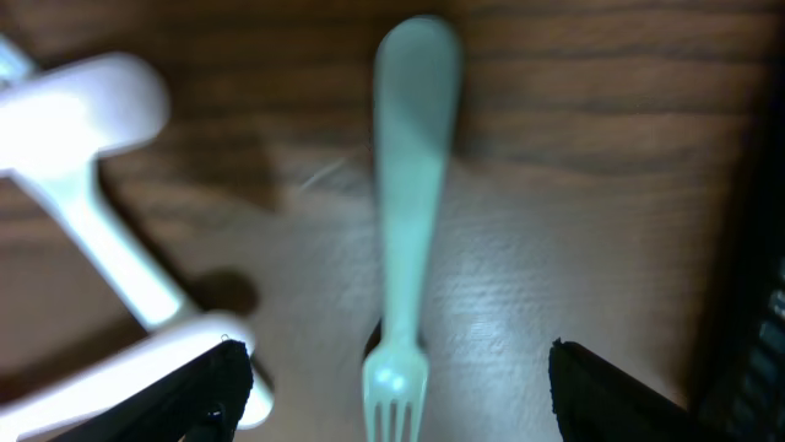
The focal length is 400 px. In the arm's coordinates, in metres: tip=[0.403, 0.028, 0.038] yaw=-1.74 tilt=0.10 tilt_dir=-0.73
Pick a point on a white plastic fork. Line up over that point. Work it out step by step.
White plastic fork: pixel (418, 55)
Where the gripper would land: (385, 269)
Gap right in the image ~ 0.008 m
Gap up in the image ~ 0.069 m
Image right, in the arm's axes = (cos(yaw), sin(yaw)) = (cos(-1.74), sin(-1.74)) = (-0.168, -0.986)
Image up, in the arm's axes = (-sin(yaw), cos(yaw)) = (0.986, -0.168)
Move = gap right * image right + gap up * image up = 0.008 * (-0.168, -0.986) + 0.069 * (0.986, -0.168) = (0.067, -0.019) m
Target = tip + move = (0.403, 0.028) + (0.067, -0.019) = (0.470, 0.009) m
Length of the move = sqrt(0.067**2 + (-0.019)**2) = 0.070 m
Lined up to begin with (within 0.02 m)? 0.070 >= 0.02, so no
